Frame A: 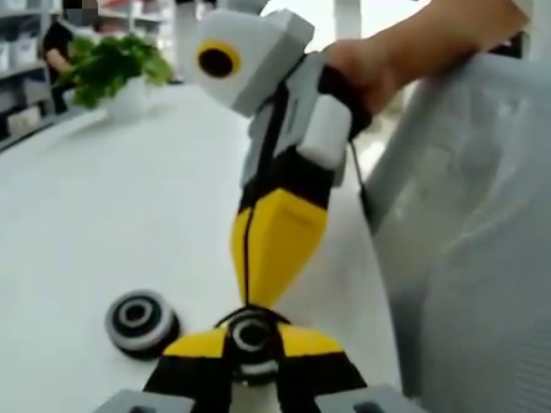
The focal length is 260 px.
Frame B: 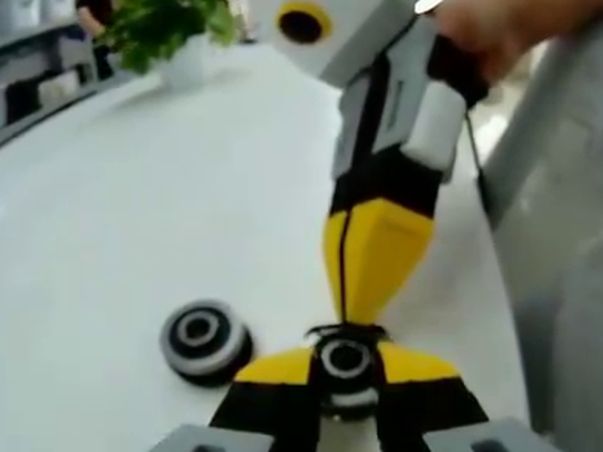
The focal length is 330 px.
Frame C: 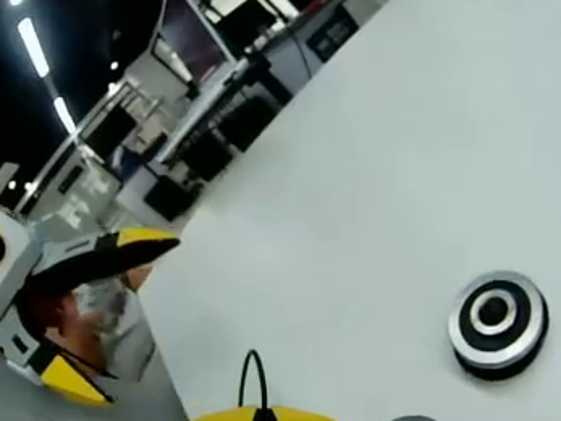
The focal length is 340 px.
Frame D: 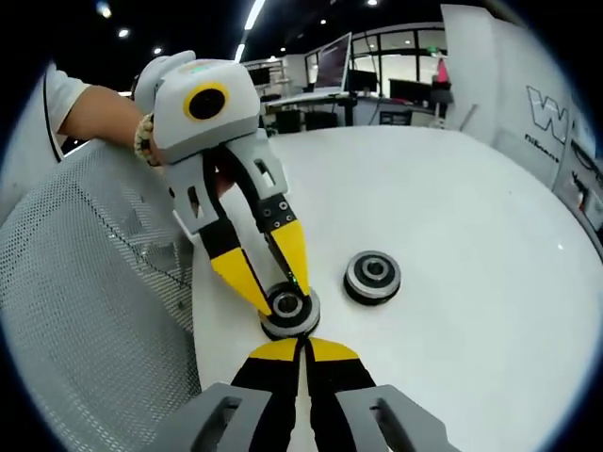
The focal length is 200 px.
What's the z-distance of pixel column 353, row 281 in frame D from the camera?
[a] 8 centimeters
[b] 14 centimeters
[b] 14 centimeters
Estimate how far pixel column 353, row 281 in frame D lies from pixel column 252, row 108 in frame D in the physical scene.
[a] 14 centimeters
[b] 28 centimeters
[a] 14 centimeters
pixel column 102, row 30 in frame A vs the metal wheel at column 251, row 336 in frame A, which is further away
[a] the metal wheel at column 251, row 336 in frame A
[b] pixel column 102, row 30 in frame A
[b] pixel column 102, row 30 in frame A
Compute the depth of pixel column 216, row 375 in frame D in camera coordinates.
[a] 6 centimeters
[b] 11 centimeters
[b] 11 centimeters
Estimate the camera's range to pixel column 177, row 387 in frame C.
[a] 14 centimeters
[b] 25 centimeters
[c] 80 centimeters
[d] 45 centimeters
[b] 25 centimeters
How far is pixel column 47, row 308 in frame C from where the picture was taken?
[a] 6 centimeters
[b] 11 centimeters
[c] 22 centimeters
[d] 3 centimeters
[c] 22 centimeters
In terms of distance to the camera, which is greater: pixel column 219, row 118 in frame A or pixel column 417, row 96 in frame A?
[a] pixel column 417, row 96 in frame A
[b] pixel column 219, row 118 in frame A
[b] pixel column 219, row 118 in frame A
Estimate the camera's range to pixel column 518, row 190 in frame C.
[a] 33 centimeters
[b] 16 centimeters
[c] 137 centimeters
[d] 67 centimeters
[b] 16 centimeters
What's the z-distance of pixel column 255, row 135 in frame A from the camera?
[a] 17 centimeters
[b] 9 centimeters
[a] 17 centimeters
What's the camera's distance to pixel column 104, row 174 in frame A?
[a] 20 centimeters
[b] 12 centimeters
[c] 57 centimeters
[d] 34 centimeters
[d] 34 centimeters
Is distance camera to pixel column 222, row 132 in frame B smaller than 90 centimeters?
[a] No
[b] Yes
[b] Yes
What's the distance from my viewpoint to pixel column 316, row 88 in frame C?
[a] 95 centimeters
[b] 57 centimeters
[b] 57 centimeters
